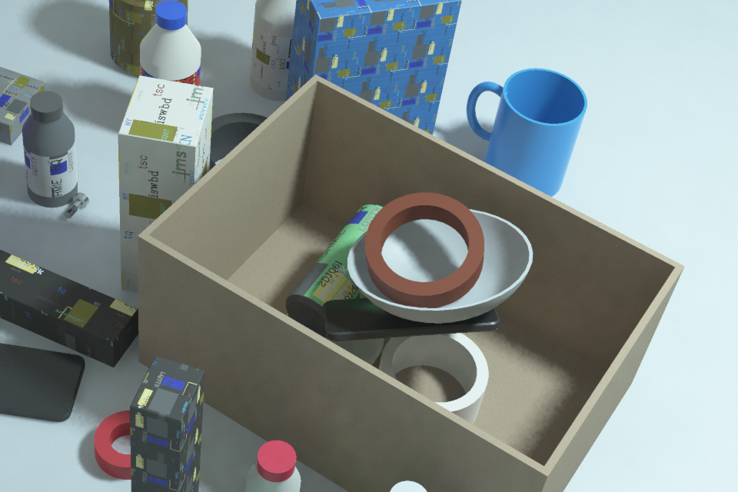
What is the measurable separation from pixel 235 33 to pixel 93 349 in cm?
48.7

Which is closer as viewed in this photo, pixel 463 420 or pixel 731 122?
pixel 463 420

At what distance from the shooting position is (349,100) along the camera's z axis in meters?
1.235

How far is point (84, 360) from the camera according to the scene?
3.930ft

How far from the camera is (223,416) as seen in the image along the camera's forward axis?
1185 millimetres

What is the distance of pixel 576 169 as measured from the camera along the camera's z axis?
1455 mm

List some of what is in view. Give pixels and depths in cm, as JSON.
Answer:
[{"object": "bottle", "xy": [49, 152], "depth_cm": 126.9}]

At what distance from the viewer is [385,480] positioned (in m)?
1.105

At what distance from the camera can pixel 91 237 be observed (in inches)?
51.37

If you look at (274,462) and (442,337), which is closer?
(274,462)

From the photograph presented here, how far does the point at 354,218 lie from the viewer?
1244mm

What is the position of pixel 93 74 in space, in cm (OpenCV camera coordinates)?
(-30.1, -18.7, 146.1)

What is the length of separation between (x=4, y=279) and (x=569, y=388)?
52.8cm

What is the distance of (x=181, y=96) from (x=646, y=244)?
1.718 feet

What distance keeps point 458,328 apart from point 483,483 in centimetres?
14.5

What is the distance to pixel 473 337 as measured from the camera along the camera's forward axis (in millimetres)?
1276

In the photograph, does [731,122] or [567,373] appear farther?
[731,122]

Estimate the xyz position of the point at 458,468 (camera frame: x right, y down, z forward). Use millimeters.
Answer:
(69, 172, 1037)
